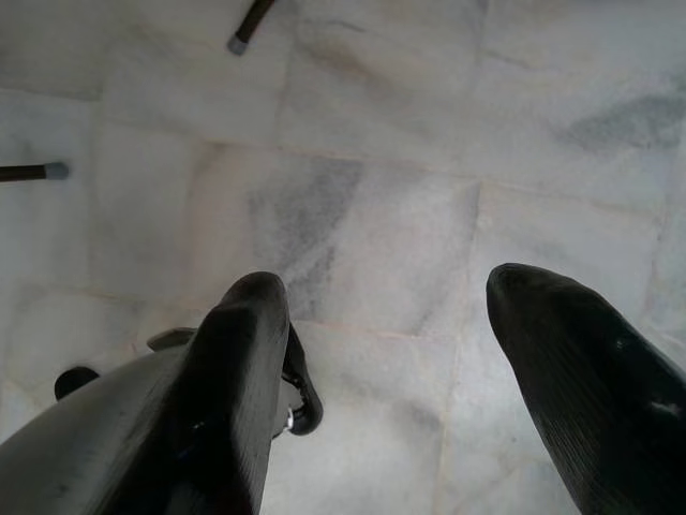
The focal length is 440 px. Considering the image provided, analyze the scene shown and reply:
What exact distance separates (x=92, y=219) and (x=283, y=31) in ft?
1.361

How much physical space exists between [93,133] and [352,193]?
0.416m

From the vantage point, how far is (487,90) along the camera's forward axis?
0.666 metres

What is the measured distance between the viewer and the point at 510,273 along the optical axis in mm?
96

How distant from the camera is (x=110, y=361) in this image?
0.658 meters

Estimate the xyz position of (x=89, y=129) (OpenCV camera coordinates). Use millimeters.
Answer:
(-397, -194, 674)

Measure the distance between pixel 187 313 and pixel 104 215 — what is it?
199 mm

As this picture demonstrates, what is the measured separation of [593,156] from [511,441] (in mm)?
455

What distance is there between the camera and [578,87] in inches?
26.14

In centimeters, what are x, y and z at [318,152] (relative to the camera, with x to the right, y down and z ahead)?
(-3.7, -15.4, 66.4)

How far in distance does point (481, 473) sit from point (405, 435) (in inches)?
5.11

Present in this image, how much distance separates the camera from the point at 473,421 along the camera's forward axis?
654 mm

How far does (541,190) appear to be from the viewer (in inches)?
26.10

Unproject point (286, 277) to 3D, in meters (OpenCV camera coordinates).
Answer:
(-0.085, 0.037, 0.661)

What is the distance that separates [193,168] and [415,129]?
34.7 centimetres

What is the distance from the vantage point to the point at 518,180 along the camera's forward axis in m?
0.663

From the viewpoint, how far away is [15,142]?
0.677m

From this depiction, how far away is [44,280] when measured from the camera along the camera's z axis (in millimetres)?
662
